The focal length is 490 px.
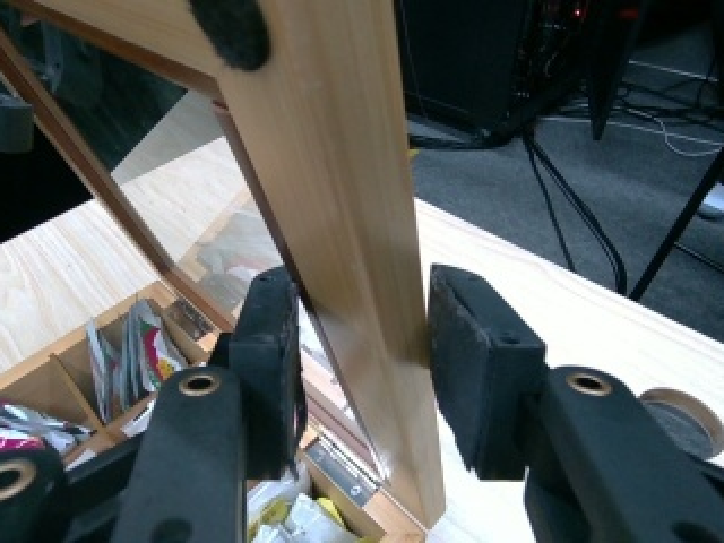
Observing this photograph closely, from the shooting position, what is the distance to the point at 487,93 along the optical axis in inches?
64.13

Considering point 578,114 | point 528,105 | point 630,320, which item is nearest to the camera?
point 630,320

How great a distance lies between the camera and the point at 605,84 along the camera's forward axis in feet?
5.025

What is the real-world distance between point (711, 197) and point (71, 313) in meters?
1.660

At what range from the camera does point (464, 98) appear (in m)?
1.678

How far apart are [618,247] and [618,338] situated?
113.4 cm

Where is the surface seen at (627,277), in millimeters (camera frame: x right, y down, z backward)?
(676, 15, -1315)

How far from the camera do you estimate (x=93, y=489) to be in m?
0.061

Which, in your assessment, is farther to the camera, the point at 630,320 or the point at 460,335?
the point at 630,320

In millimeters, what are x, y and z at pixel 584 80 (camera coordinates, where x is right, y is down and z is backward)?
(817, -707, -1882)

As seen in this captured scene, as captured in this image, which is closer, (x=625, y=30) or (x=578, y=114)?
(x=625, y=30)

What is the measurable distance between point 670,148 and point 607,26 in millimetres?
460

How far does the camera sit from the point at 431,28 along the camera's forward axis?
157.5cm

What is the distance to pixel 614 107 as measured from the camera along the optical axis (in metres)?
1.938

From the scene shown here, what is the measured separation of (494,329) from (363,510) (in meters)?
0.175

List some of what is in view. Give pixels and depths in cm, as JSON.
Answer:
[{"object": "rail", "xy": [329, 145], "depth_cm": 6.1}]

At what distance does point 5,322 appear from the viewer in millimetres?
396

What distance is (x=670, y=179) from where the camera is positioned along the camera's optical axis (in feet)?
5.280
